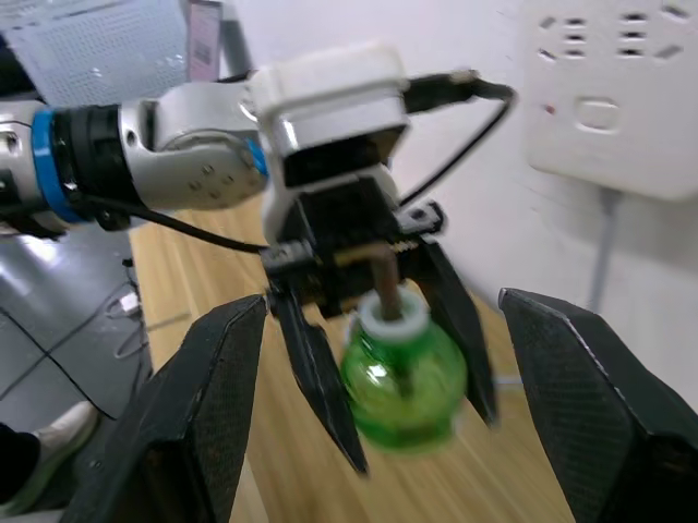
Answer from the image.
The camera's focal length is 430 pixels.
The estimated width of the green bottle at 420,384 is 4.2 centimeters.
